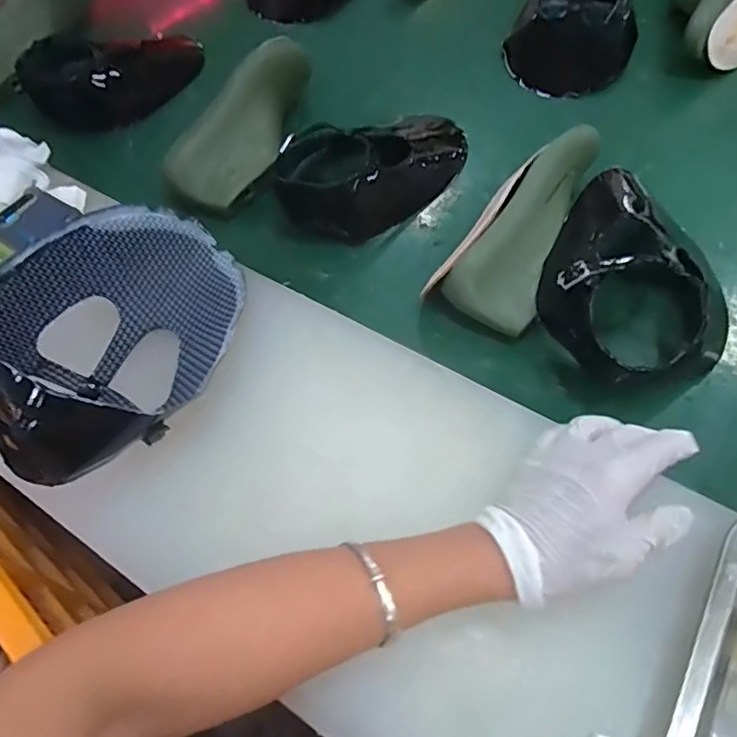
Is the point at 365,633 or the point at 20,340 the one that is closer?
the point at 365,633

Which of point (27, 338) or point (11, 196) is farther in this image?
point (11, 196)

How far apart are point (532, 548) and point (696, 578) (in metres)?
0.113

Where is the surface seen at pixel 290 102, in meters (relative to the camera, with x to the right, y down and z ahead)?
(-0.090, -0.308, 0.664)

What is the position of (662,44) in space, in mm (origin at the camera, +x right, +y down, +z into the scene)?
(373, -412, 729)

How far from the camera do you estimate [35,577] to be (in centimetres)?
49.3

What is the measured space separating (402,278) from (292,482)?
223 mm

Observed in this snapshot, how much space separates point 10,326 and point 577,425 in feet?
1.269

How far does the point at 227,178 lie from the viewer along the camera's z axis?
591 millimetres

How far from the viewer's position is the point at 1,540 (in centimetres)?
53.8

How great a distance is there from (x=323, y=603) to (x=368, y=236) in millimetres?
382

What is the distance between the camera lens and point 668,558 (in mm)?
340

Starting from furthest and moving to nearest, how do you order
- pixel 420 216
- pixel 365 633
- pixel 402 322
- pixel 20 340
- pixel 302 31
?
pixel 302 31, pixel 420 216, pixel 402 322, pixel 20 340, pixel 365 633

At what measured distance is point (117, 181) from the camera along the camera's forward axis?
0.698 metres

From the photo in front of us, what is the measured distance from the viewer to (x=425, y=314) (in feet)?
1.729

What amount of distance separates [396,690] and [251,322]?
26.8 centimetres

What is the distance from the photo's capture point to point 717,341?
0.489m

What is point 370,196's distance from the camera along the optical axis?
550 mm

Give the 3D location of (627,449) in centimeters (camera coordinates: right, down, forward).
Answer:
(14.7, 4.6, 32.5)

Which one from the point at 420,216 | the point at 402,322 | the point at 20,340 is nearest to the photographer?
the point at 20,340

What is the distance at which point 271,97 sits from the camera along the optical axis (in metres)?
0.606

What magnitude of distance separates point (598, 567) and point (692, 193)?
1.515ft

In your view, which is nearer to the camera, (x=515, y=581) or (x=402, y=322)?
(x=515, y=581)
